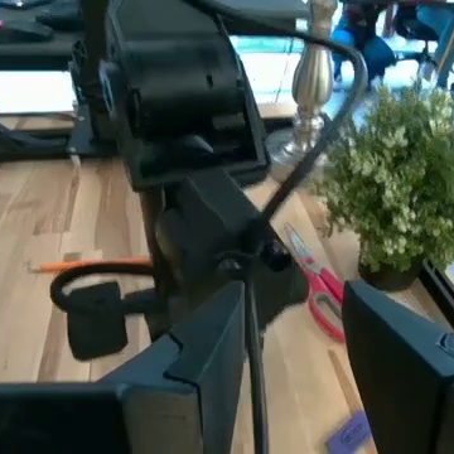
To bring the red-handled scissors and the gripper together by moving only the gripper, which way should it go in the camera view: right or left?
Answer:
Right
If this photo were rotated 180 degrees, would the red-handled scissors end up right of centre?
Answer:
No
Plotting raw top-origin pixel (x, y) centers on a standard y-up chart, which point sits nearer the chart's bottom, the potted plant or the red-handled scissors?
Answer:
The potted plant
To get the potted plant farther from the gripper, should someone slide it right or left in the camera image?
Answer:
Right
Turn the image upside down: which of the potted plant or the red-handled scissors would now appear higher?
Answer:
The red-handled scissors
For someone behind the camera facing the same way, is the potted plant on their left-hand side?
Answer:
No
